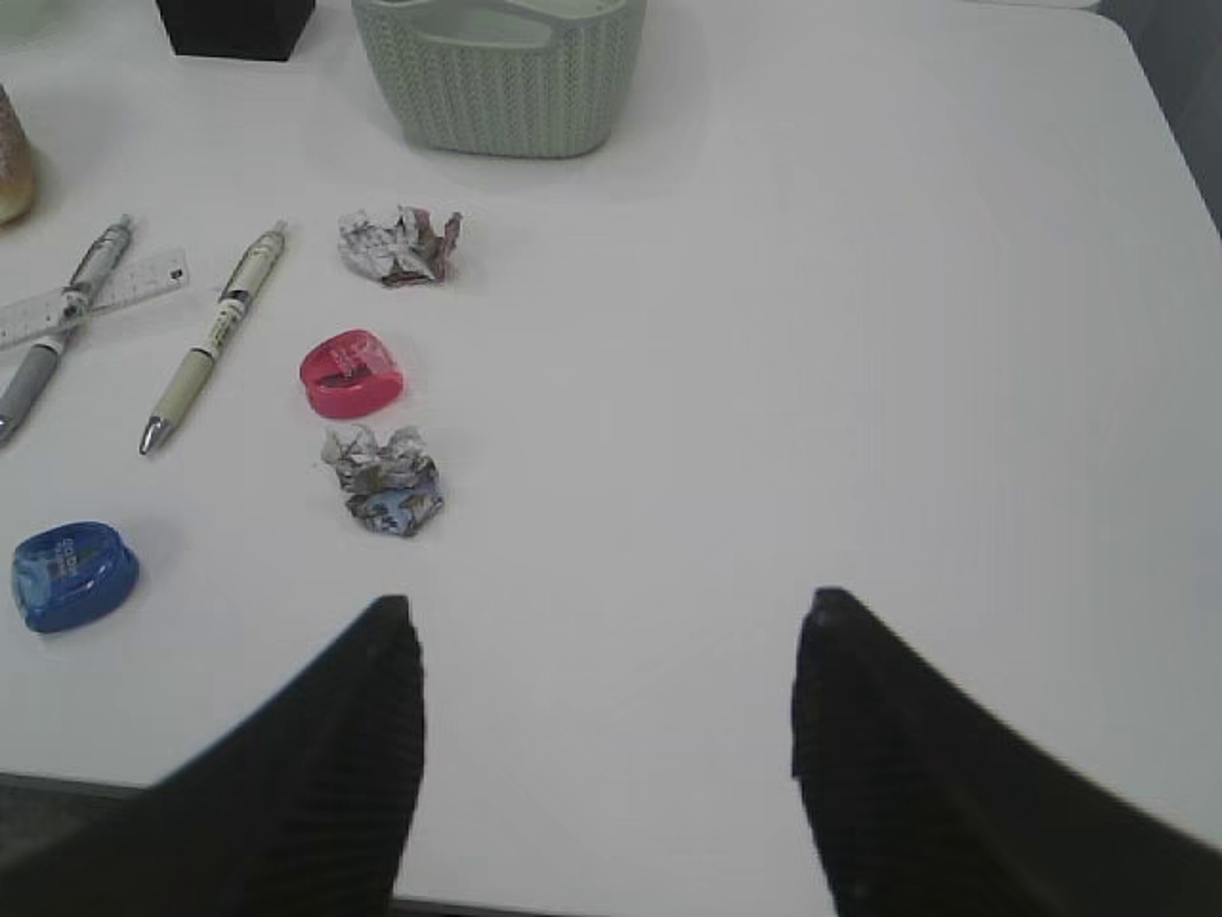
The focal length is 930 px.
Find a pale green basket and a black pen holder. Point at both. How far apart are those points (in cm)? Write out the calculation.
Pale green basket: pixel (499, 77), depth ≈ 47.9 cm
Black pen holder: pixel (252, 29), depth ≈ 57.3 cm
Difference across the image ≈ 17.2 cm
Depth difference = 57.3 - 47.9 = 9.4 cm
Straight-line distance = √(difference across the image² + depth difference²) = √(17.2² + 9.4²) = 19.6 cm
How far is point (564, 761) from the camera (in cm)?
32.9
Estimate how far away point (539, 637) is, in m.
0.356
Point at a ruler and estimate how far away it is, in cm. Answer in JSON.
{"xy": [48, 314], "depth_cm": 43.8}
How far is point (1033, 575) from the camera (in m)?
0.376
